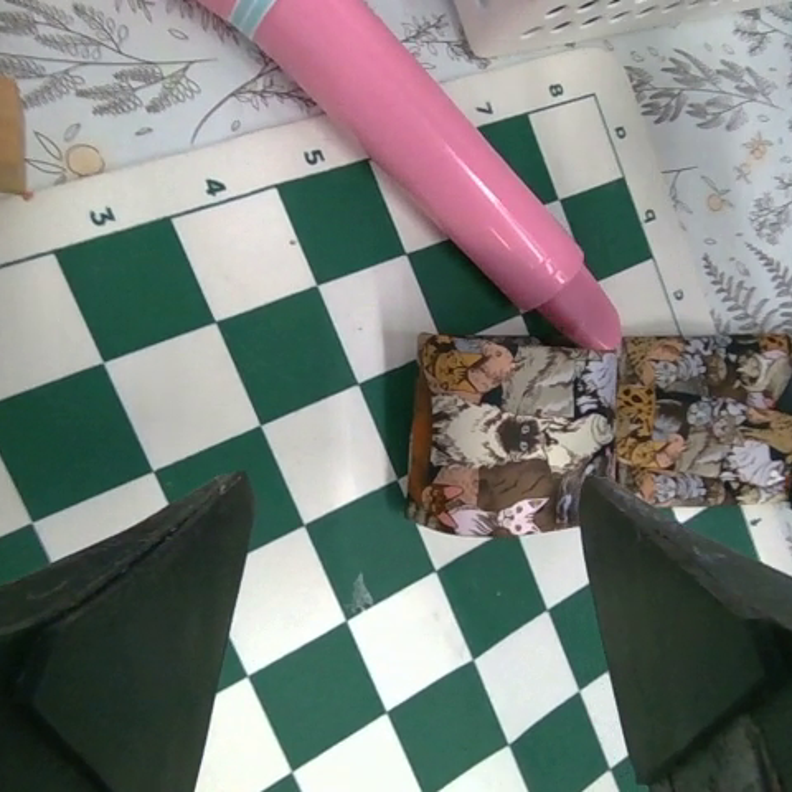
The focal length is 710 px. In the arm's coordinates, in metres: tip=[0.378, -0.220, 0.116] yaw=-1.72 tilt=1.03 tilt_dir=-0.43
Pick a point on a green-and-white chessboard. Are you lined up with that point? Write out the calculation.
Green-and-white chessboard: pixel (5, 367)
Going straight down, the gripper lands at: (289, 483)
Gap right in the picture ≈ -0.086 m
Gap up in the picture ≈ 0.035 m
Picture right, in the arm's axes = (cos(yaw), sin(yaw)) = (cos(-1.72), sin(-1.72)) = (-0.149, -0.989)
Picture up, in the arm's axes = (-sin(yaw), cos(yaw)) = (0.989, -0.149)
Move = gap right · picture right + gap up · picture up = -0.086 · (-0.149, -0.989) + 0.035 · (0.989, -0.149) = (0.047, 0.080) m
New position = tip + move = (0.378, -0.220) + (0.047, 0.080) = (0.425, -0.140) m
Length of the move = √(0.047² + 0.080²) = 0.093 m
Lined up (within 0.02 m)? 0.093 ≥ 0.02, so no
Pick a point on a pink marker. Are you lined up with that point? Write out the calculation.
Pink marker: pixel (325, 37)
Going straight down, the gripper lands at: (289, 483)
Gap right in the picture ≈ -0.001 m
Gap up in the picture ≈ 0.138 m
Picture right, in the arm's axes = (cos(yaw), sin(yaw)) = (cos(-1.72), sin(-1.72)) = (-0.149, -0.989)
Picture up, in the arm's axes = (-sin(yaw), cos(yaw)) = (0.989, -0.149)
Move = gap right · picture right + gap up · picture up = -0.001 · (-0.149, -0.989) + 0.138 · (0.989, -0.149) = (0.137, -0.020) m
New position = tip + move = (0.378, -0.220) + (0.137, -0.020) = (0.515, -0.240) m
Length of the move = √(0.137² + (-0.020)²) = 0.138 m
Lined up (within 0.02 m)? 0.138 ≥ 0.02, so no
